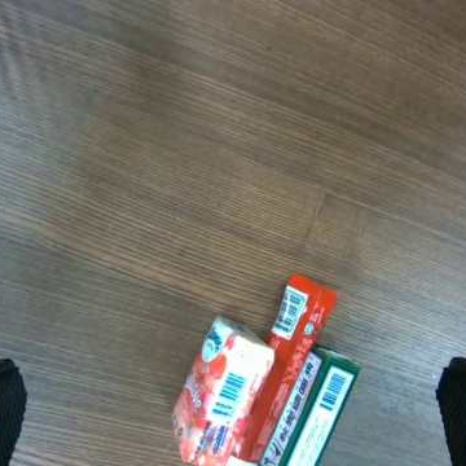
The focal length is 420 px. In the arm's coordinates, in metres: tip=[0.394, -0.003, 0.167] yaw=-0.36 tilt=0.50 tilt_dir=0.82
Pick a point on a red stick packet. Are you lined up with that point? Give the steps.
Red stick packet: pixel (308, 302)
Spot straight below the gripper: (175, 287)
Gap right in the image ~ 0.088 m
Gap up in the image ~ -0.011 m
Image right, in the arm's axes = (cos(yaw), sin(yaw)) = (cos(-0.36), sin(-0.36)) = (0.936, -0.352)
Image up, in the arm's axes = (-sin(yaw), cos(yaw)) = (0.352, 0.936)
Move = gap right * image right + gap up * image up = 0.088 * (0.936, -0.352) + (-0.011) * (0.352, 0.936) = (0.078, -0.041) m
Goal = tip + move = (0.394, -0.003) + (0.078, -0.041) = (0.472, -0.044) m
Length of the move = sqrt(0.078**2 + (-0.041)**2) = 0.088 m
Lined up (within 0.02 m)? 0.088 >= 0.02, so no
